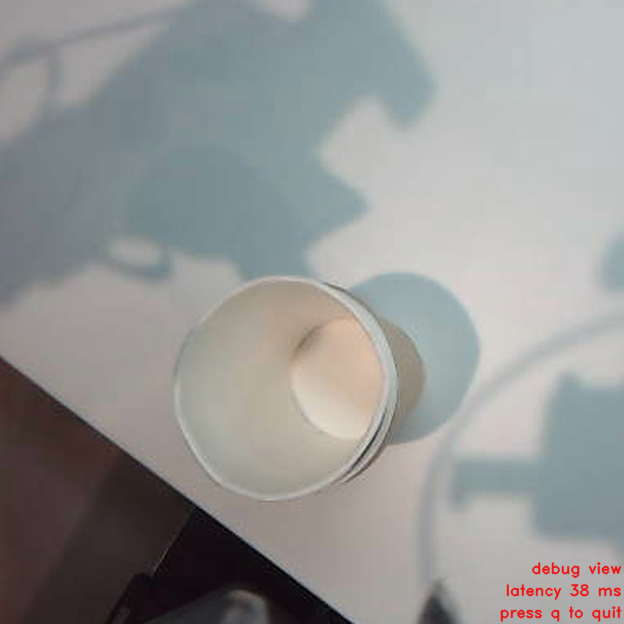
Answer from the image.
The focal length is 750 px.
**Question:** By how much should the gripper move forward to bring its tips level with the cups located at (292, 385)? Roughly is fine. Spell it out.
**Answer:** Twenty centimetres

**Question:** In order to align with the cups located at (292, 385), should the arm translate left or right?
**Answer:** Left

